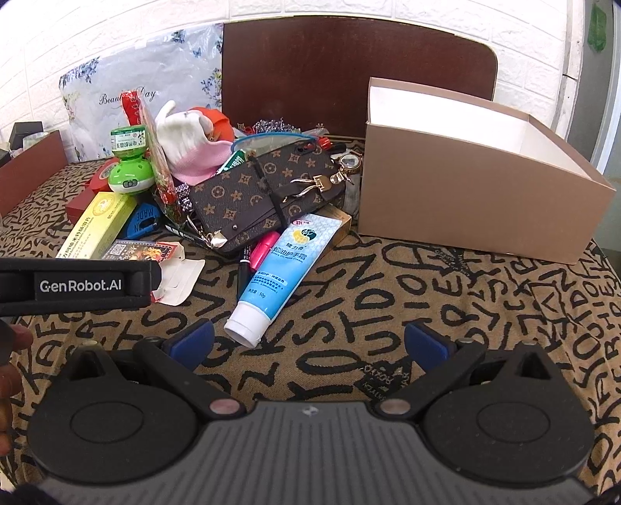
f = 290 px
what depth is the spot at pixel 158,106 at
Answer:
Close to 0.488 meters.
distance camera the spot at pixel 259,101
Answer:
Somewhere near 0.478 meters.
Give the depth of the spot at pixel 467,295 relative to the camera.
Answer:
Approximately 0.243 meters.
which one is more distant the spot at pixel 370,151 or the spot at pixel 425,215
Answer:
The spot at pixel 425,215 is further away.
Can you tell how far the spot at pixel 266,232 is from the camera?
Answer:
It's roughly 0.258 meters from the lens.
